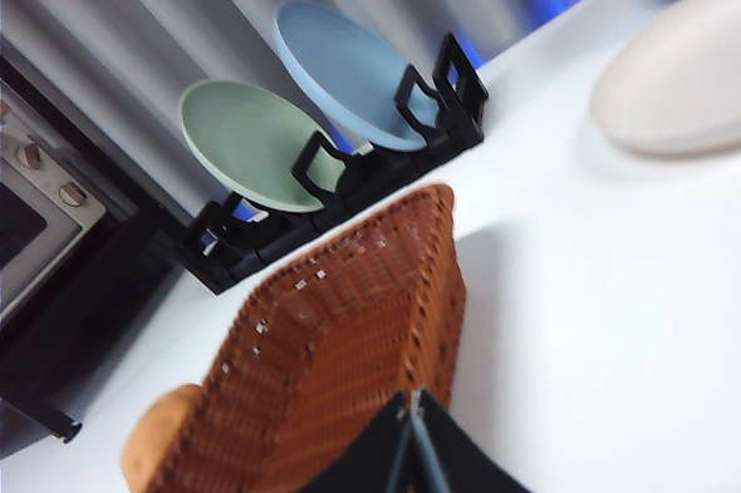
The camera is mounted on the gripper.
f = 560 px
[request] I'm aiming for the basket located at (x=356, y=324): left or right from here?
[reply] Left
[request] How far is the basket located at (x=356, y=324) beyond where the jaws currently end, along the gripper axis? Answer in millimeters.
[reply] 289 millimeters
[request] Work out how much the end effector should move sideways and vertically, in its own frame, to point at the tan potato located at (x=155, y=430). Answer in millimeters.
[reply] Left by 167 millimeters, then down by 142 millimeters
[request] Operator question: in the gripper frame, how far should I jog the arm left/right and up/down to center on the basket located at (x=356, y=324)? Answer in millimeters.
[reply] Left by 43 millimeters, then down by 103 millimeters
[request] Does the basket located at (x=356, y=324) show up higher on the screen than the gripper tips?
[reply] Yes
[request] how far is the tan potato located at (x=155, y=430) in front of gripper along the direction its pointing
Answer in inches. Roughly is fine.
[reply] 8 inches
